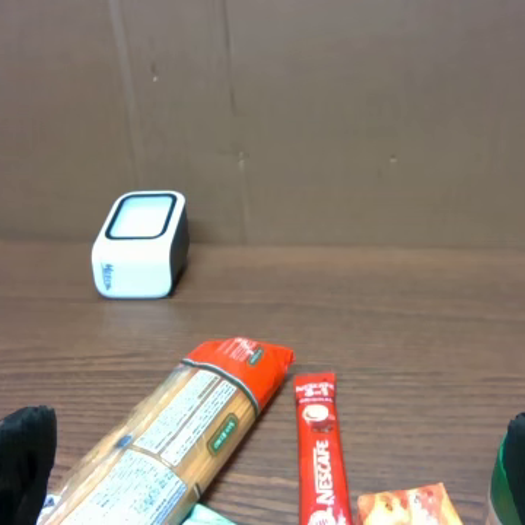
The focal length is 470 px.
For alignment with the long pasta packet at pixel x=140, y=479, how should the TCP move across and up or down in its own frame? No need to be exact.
Aligning the claw with the long pasta packet at pixel x=140, y=479 in the tool frame takes 8 cm to the left and 15 cm down.

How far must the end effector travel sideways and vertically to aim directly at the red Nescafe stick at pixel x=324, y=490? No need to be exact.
Shift it 3 cm to the right and 17 cm down.

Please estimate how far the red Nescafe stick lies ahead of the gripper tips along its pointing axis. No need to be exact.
Estimated 13 cm.

